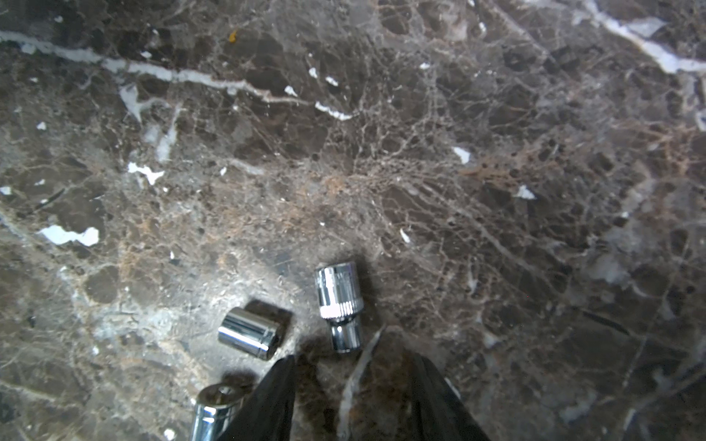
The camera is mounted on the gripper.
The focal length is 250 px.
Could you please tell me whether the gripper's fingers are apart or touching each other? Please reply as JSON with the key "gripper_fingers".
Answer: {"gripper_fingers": "apart"}
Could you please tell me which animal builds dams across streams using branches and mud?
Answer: Beavers build dams across streams using branches and mud.
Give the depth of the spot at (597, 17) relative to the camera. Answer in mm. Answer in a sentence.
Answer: It's roughly 105 mm from the lens.
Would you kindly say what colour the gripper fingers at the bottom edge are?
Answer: The gripper fingers are black.
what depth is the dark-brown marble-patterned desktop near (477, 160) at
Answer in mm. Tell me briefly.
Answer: 104 mm.
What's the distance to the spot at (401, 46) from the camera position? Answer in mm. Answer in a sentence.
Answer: I'd estimate 111 mm.
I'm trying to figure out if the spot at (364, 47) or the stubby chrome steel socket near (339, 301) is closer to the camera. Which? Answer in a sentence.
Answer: The stubby chrome steel socket near (339, 301) is nearer the lens.
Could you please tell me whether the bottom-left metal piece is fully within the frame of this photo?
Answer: No, it is cut off by the bottom edge of the photo.
